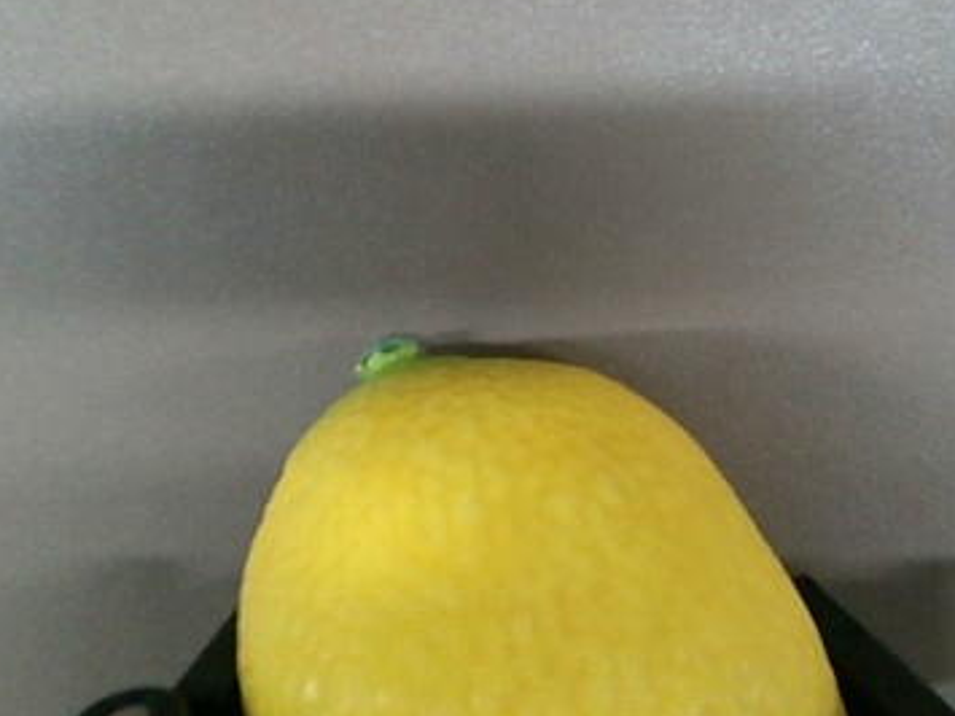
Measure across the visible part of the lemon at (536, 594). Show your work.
Physical size ~ 6.4 cm
Opposite edges: (240, 594), (797, 594)
Size in pixels = 797 - 240 = 557 px
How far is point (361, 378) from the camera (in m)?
0.144
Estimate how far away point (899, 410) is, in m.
0.144
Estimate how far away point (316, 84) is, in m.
0.142
